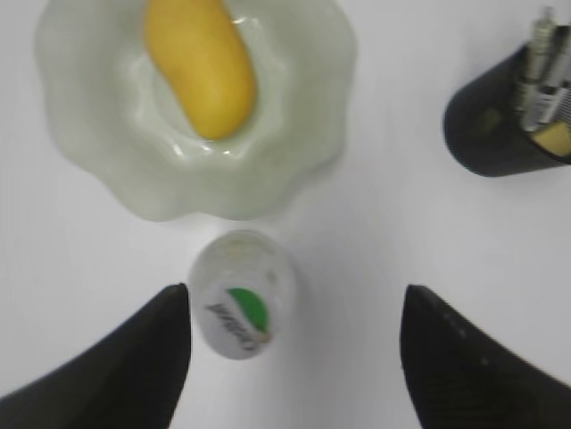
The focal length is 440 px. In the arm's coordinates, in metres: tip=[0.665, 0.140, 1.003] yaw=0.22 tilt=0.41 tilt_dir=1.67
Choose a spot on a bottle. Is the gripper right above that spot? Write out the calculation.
Bottle: pixel (243, 283)
Going straight down, the gripper lands at: (284, 291)
Offset right in the picture ~ -0.016 m
Offset up in the picture ~ 0.005 m
Picture right, in the arm's axes = (cos(yaw), sin(yaw)) = (cos(0.22), sin(0.22)) = (0.976, 0.218)
Picture up, in the arm's axes = (-sin(yaw), cos(yaw)) = (-0.218, 0.976)
Move = offset right * picture right + offset up * picture up = -0.016 * (0.976, 0.218) + 0.005 * (-0.218, 0.976) = (-0.017, 0.001) m
Target = tip + move = (0.665, 0.140) + (-0.017, 0.001) = (0.648, 0.141) m
Distance to move = sqrt((-0.017)**2 + 0.001**2) = 0.017 m
Lined up (within 0.02 m)? 0.017 < 0.02, so yes
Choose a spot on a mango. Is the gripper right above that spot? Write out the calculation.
Mango: pixel (194, 45)
Going straight down, the gripper lands at: (284, 291)
Offset right in the picture ~ -0.055 m
Offset up in the picture ~ 0.143 m
Picture right, in the arm's axes = (cos(yaw), sin(yaw)) = (cos(0.22), sin(0.22)) = (0.976, 0.218)
Picture up, in the arm's axes = (-sin(yaw), cos(yaw)) = (-0.218, 0.976)
Move = offset right * picture right + offset up * picture up = -0.055 * (0.976, 0.218) + 0.143 * (-0.218, 0.976) = (-0.085, 0.128) m
Target = tip + move = (0.665, 0.140) + (-0.085, 0.128) = (0.580, 0.268) m
Distance to move = sqrt((-0.085)**2 + 0.128**2) = 0.154 m
Lined up (within 0.02 m)? 0.154 >= 0.02, so no
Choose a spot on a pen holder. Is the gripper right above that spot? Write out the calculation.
Pen holder: pixel (486, 140)
Going straight down, the gripper lands at: (284, 291)
Offset right in the picture ~ 0.143 m
Offset up in the picture ~ 0.085 m
Picture right, in the arm's axes = (cos(yaw), sin(yaw)) = (cos(0.22), sin(0.22)) = (0.976, 0.218)
Picture up, in the arm's axes = (-sin(yaw), cos(yaw)) = (-0.218, 0.976)
Move = offset right * picture right + offset up * picture up = 0.143 * (0.976, 0.218) + 0.085 * (-0.218, 0.976) = (0.121, 0.114) m
Target = tip + move = (0.665, 0.140) + (0.121, 0.114) = (0.786, 0.254) m
Distance to move = sqrt(0.121**2 + 0.114**2) = 0.166 m
Lined up (within 0.02 m)? 0.166 >= 0.02, so no
